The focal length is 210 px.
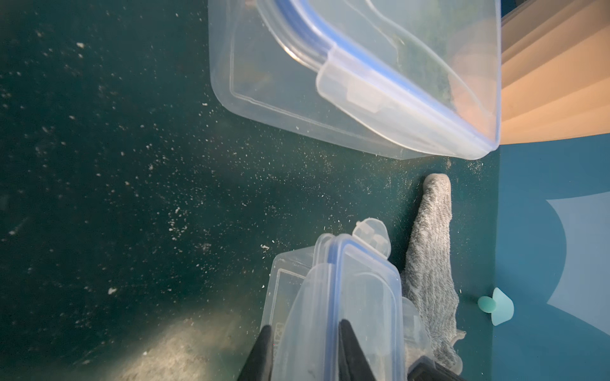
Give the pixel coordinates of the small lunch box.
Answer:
[284, 287]

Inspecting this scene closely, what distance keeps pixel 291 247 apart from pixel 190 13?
0.137m

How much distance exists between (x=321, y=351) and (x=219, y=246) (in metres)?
0.073

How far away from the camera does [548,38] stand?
0.782ft

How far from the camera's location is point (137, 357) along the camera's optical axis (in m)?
0.099

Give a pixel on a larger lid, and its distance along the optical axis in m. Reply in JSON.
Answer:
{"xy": [363, 76], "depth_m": 0.077}

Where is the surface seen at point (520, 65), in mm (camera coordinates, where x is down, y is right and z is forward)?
(-159, 268, 261)

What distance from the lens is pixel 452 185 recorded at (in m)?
0.301

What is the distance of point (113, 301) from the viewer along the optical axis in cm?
9.4

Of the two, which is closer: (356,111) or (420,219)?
(356,111)

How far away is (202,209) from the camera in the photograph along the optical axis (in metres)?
0.116

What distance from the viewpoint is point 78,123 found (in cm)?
8.9

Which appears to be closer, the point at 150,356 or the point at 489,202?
the point at 150,356

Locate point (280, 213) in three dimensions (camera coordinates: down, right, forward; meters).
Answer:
(0.007, -0.014, 0.143)

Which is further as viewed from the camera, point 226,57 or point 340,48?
point 226,57

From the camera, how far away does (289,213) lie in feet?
0.483

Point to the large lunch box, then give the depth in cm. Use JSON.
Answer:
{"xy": [281, 98], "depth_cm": 14.1}

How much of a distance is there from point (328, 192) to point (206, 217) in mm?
91

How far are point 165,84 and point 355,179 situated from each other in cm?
14.4

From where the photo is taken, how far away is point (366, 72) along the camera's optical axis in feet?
0.250
